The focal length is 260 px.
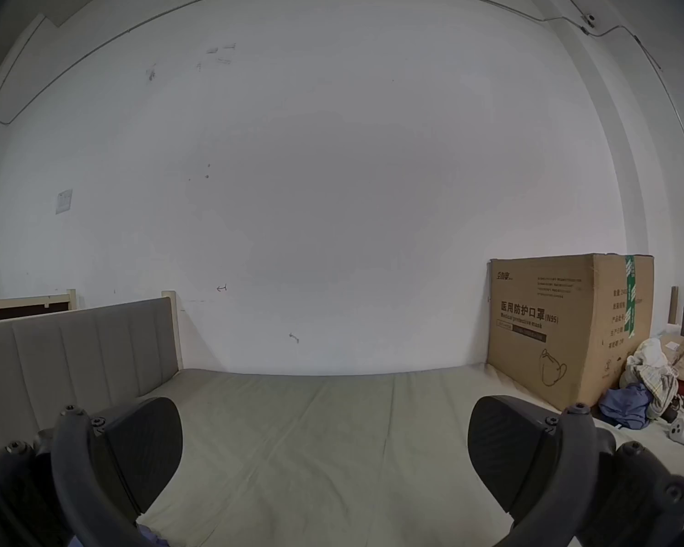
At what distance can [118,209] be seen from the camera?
42.81 inches

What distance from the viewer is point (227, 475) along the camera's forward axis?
0.430 m

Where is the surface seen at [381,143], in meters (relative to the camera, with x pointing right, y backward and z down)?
(0.192, -1.118, -0.611)

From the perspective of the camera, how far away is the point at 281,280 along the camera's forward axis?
111.5 cm

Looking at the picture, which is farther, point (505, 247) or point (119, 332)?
point (505, 247)

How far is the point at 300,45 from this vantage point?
1103mm

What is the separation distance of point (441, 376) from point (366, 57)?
165.9cm

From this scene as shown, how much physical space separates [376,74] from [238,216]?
40.92 inches

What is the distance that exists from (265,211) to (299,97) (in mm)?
630

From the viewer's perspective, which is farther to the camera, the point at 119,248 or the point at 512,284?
the point at 119,248

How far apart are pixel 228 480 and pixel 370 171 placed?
1219mm

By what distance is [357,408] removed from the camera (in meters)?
0.789

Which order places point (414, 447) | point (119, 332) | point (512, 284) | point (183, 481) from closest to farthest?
point (183, 481)
point (414, 447)
point (119, 332)
point (512, 284)

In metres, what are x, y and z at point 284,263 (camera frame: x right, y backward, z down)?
(-0.252, -1.115, -0.045)

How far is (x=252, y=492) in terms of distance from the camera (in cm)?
39.3

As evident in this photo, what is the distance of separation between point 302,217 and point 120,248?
3.468 feet

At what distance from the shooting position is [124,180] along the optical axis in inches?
42.79

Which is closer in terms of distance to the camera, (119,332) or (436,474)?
(436,474)

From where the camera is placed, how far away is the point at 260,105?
1103mm

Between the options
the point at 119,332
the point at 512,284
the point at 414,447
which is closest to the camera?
the point at 414,447

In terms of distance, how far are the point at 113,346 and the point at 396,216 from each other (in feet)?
4.072

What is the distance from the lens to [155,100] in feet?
3.560

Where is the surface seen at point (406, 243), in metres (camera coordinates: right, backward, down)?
(0.285, -1.125, -0.134)
